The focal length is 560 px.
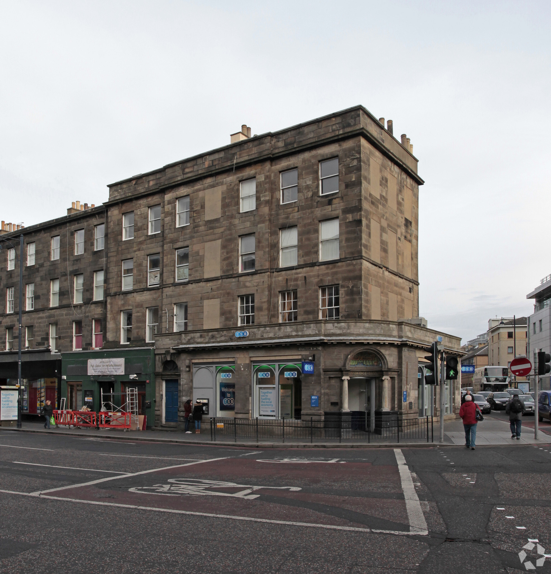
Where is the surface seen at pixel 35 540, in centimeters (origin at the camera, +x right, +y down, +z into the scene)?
(-336, 354, 784)

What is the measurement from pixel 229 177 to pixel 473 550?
1036 inches

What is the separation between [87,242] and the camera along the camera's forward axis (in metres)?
39.0

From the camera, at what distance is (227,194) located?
31172mm

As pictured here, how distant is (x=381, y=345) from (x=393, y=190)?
9.61 metres

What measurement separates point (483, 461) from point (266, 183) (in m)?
18.7

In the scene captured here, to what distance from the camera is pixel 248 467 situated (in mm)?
15086

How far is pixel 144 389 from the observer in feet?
108

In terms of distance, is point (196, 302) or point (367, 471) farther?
point (196, 302)

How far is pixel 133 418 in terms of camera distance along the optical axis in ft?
102

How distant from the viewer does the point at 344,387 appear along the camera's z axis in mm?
24797

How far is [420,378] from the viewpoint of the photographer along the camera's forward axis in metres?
28.8

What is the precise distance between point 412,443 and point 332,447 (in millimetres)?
2908

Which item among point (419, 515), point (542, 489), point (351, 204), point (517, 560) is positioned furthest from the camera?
point (351, 204)

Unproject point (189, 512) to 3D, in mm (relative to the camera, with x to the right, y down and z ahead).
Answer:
(-1441, 3759, 9359)

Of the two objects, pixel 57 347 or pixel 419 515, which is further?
pixel 57 347

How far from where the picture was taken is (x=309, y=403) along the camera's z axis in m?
25.2

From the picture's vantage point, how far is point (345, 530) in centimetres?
804

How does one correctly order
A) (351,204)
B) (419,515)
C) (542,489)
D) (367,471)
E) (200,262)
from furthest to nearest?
(200,262)
(351,204)
(367,471)
(542,489)
(419,515)

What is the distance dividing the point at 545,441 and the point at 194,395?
17.0m

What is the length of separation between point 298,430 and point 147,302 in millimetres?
13863

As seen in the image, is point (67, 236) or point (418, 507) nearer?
point (418, 507)

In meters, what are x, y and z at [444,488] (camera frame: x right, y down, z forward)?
(3.39, 4.05, 11.27)
